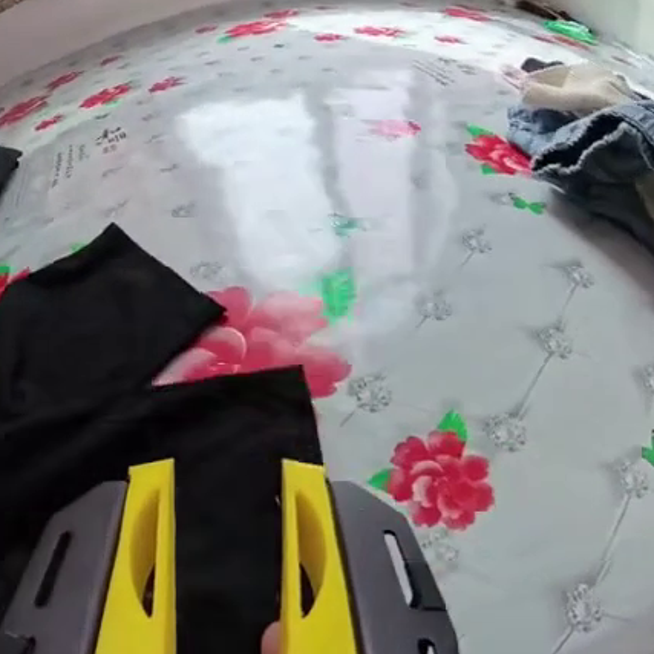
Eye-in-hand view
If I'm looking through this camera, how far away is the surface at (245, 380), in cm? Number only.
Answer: 31.7
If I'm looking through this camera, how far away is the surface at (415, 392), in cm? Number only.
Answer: 31.8
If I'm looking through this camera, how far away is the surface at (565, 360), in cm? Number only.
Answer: 34.2
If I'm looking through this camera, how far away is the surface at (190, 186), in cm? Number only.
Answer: 53.8
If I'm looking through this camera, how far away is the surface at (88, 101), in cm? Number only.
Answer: 89.8
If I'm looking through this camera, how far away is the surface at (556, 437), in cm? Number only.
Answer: 29.6
